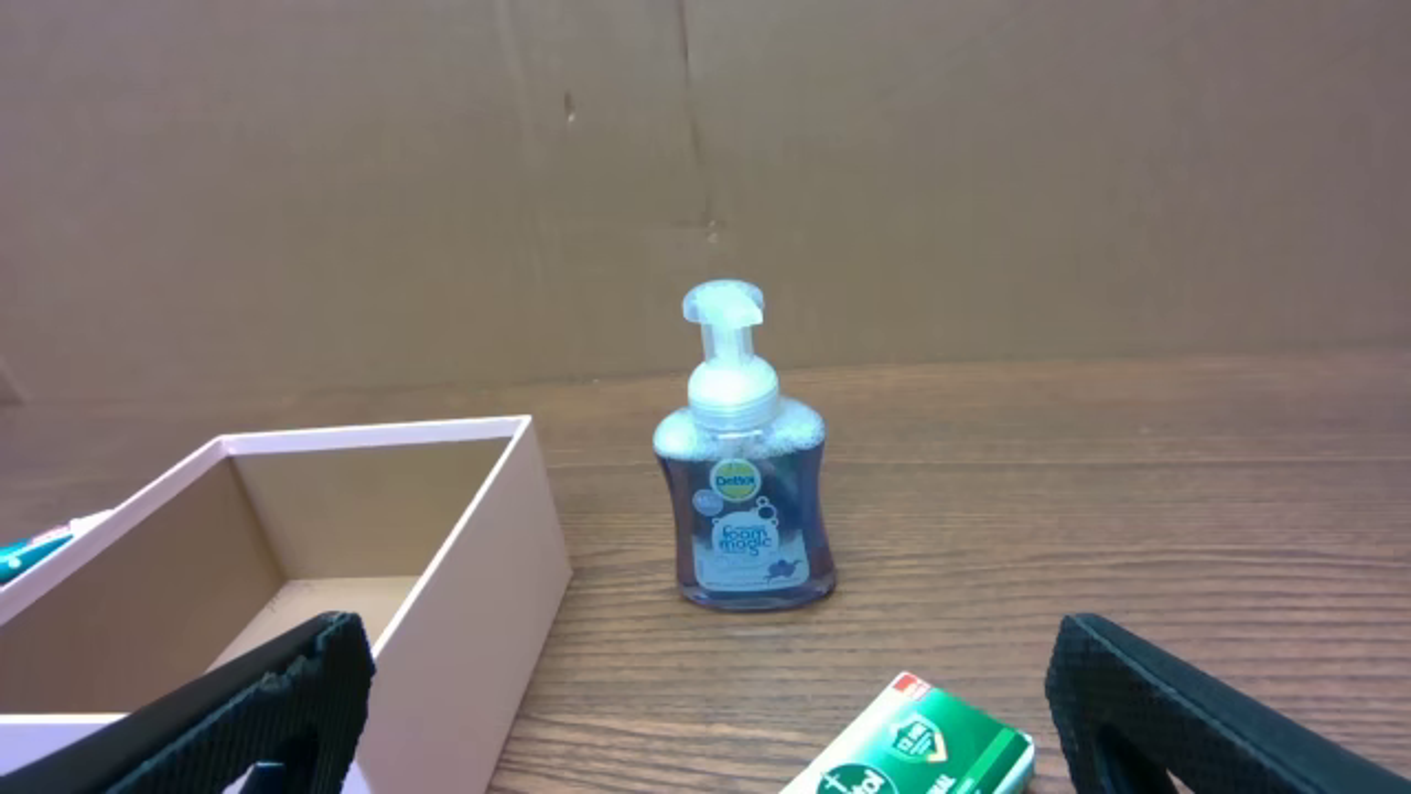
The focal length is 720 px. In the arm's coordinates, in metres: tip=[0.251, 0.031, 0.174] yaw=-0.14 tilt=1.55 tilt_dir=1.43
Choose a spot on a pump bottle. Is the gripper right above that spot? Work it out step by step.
Pump bottle: at (748, 497)
Where the gripper would land: below the image
Gap right in the image ≈ 0.008 m
Gap up in the image ≈ 0.207 m
Image right, in the arm's axes = (cos(yaw), sin(yaw)) = (cos(-0.14), sin(-0.14)) = (0.990, -0.140)
Image up, in the arm's axes = (-sin(yaw), cos(yaw)) = (0.140, 0.990)
Move = gap right · image right + gap up · image up = 0.008 · (0.990, -0.140) + 0.207 · (0.140, 0.990) = (0.037, 0.204) m
Goal = tip + move = (0.251, 0.031) + (0.037, 0.204) = (0.288, 0.235) m
Distance to move = √(0.037² + 0.204²) = 0.207 m
Lined up (within 0.02 m)? 0.207 ≥ 0.02, so no
